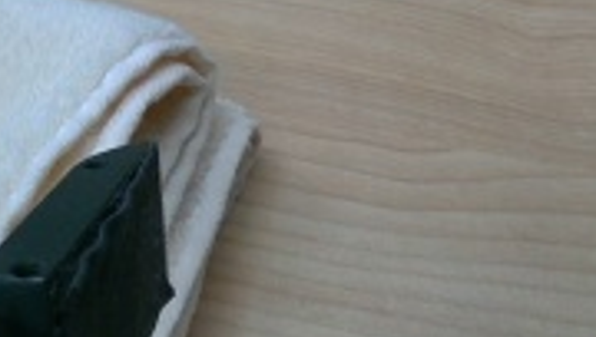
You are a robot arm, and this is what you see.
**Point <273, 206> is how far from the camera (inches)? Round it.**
7 in, roughly.

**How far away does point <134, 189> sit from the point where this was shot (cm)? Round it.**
9 cm.

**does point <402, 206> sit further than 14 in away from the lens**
no

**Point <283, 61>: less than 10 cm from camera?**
no

